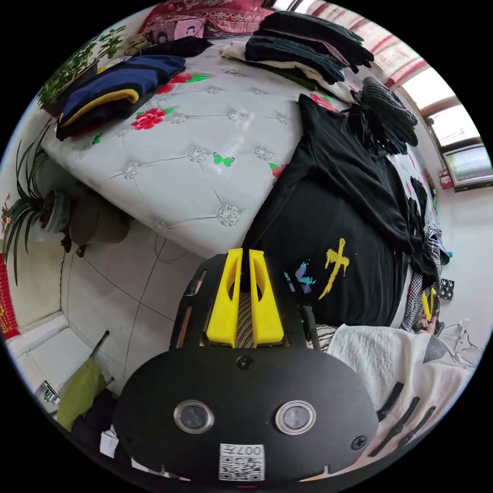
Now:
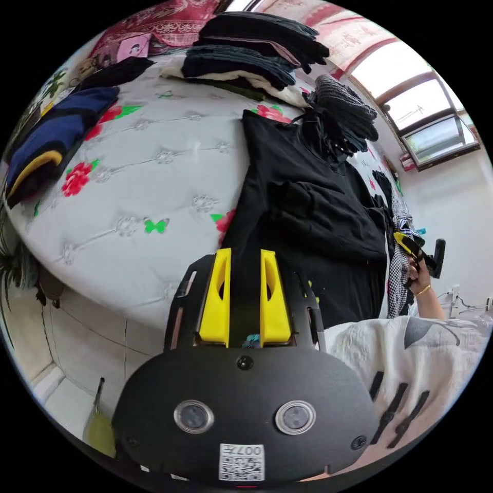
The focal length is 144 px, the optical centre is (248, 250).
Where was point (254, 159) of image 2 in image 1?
[307, 131]
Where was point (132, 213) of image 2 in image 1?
[203, 147]
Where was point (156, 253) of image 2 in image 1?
[220, 179]
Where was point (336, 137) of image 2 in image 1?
[379, 134]
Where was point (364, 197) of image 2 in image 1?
[399, 196]
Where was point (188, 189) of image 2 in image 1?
[252, 141]
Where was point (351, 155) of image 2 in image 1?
[391, 154]
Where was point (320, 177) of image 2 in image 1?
[360, 160]
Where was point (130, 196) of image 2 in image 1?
[203, 136]
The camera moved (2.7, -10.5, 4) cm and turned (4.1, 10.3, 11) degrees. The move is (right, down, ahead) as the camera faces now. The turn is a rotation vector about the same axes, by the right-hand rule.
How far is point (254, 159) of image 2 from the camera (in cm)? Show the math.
Match in image 1: (307, 131)
Lens distortion: too large to triangulate
Depth by eye ≈ 27.8 cm
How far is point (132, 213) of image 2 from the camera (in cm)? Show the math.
Match in image 1: (203, 147)
Lens distortion: too large to triangulate
Depth by eye ≈ 19.9 cm
